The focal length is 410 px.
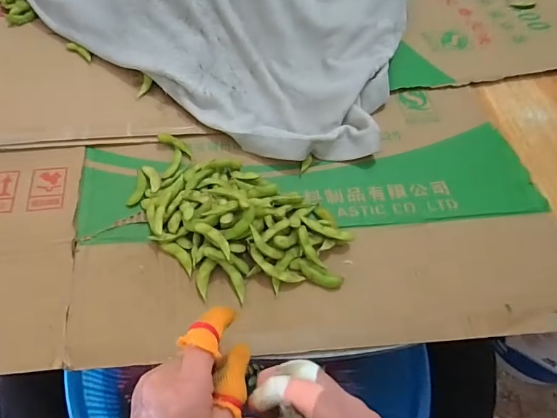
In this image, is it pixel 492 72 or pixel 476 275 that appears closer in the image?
pixel 476 275

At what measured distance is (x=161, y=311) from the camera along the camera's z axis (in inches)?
14.51

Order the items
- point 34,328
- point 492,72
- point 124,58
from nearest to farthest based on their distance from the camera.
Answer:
1. point 34,328
2. point 124,58
3. point 492,72

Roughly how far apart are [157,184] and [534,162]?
443 millimetres

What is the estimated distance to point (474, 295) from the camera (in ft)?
1.394

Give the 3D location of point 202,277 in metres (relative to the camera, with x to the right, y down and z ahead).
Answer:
(-0.075, 0.065, 0.383)

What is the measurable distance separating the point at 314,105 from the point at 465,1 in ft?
1.203

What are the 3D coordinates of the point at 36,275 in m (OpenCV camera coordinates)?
(-0.235, 0.065, 0.362)

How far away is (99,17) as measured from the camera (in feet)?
1.598

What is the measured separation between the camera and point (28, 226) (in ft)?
1.250

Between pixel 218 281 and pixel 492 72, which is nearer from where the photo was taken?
pixel 218 281

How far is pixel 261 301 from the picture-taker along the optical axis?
1.270ft

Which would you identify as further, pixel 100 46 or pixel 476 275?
pixel 100 46

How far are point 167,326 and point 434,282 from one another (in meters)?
0.259

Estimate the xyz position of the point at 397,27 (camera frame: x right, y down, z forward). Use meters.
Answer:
(0.155, -0.249, 0.575)

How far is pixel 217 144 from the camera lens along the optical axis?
0.473 meters

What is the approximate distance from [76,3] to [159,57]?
15.8 cm

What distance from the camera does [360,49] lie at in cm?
53.6

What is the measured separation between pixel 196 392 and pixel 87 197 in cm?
25.4

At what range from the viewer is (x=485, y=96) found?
57.9cm

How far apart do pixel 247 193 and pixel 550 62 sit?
48.8 cm

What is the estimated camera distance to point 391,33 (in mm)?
566

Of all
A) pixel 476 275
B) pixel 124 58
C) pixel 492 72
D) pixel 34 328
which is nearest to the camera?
pixel 34 328
